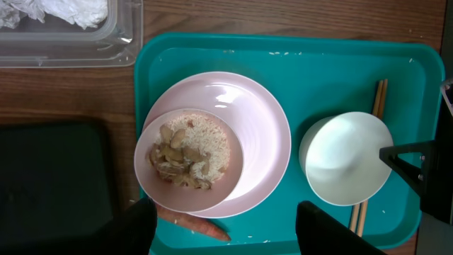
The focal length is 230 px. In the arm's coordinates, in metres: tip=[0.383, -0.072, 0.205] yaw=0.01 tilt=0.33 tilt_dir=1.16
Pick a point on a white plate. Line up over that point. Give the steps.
White plate: at (222, 93)
Where the gripper would land: (205, 132)
Gap right in the image ≈ 0.022 m
Gap up in the image ≈ 0.047 m
Image right, in the arm's axes = (cos(yaw), sin(yaw)) = (cos(0.01), sin(0.01)) = (1.000, 0.010)
Image up, in the arm's axes = (-sin(yaw), cos(yaw)) = (-0.010, 1.000)
Move = gap right × image right + gap up × image up = 0.022 × (1.000, 0.010) + 0.047 × (-0.010, 1.000) = (0.022, 0.047) m
New position = tip + move = (0.383, -0.072) + (0.022, 0.047) = (0.405, -0.025) m
Length of the move = √(0.022² + 0.047²) = 0.052 m
Lined up before the move (within 0.02 m)? 0.052 ≥ 0.02, so no
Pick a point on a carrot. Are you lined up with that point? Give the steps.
Carrot: at (189, 222)
Where the gripper would land: (205, 132)
Gap right in the image ≈ -0.021 m
Gap up in the image ≈ -0.116 m
Image right, in the arm's axes = (cos(yaw), sin(yaw)) = (cos(0.01), sin(0.01)) = (1.000, 0.010)
Image up, in the arm's axes = (-sin(yaw), cos(yaw)) = (-0.010, 1.000)
Move = gap right × image right + gap up × image up = -0.021 × (1.000, 0.010) + (-0.116) × (-0.010, 1.000) = (-0.020, -0.116) m
New position = tip + move = (0.383, -0.072) + (-0.020, -0.116) = (0.363, -0.188) m
Length of the move = √((-0.020)² + (-0.116)²) = 0.118 m
Lined up (within 0.02 m)? 0.118 ≥ 0.02, so no
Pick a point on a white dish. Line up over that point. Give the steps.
White dish: at (347, 172)
Where the gripper would land: (205, 132)
Gap right in the image ≈ 0.199 m
Gap up in the image ≈ -0.062 m
Image right, in the arm's axes = (cos(yaw), sin(yaw)) = (cos(0.01), sin(0.01)) = (1.000, 0.010)
Image up, in the arm's axes = (-sin(yaw), cos(yaw)) = (-0.010, 1.000)
Move = gap right × image right + gap up × image up = 0.199 × (1.000, 0.010) + (-0.062) × (-0.010, 1.000) = (0.200, -0.060) m
New position = tip + move = (0.383, -0.072) + (0.200, -0.060) = (0.583, -0.132) m
Length of the move = √(0.200² + (-0.060)²) = 0.209 m
Lined up before the move (within 0.02 m)? 0.209 ≥ 0.02, so no
